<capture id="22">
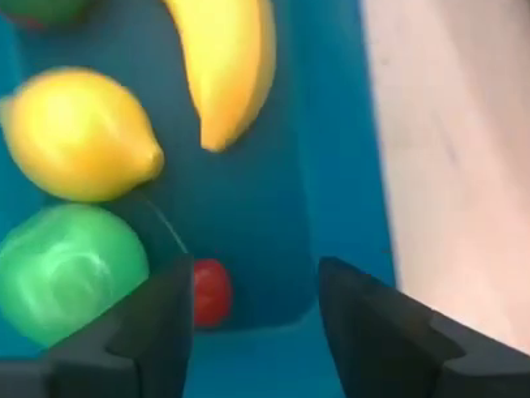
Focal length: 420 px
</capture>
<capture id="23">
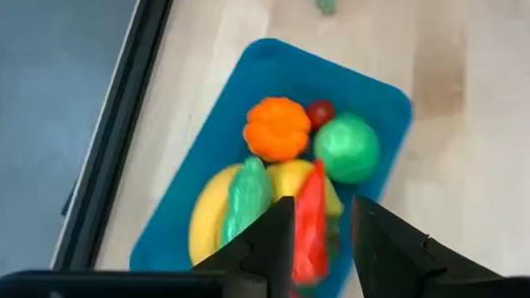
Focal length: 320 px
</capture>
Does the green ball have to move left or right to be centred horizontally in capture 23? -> left
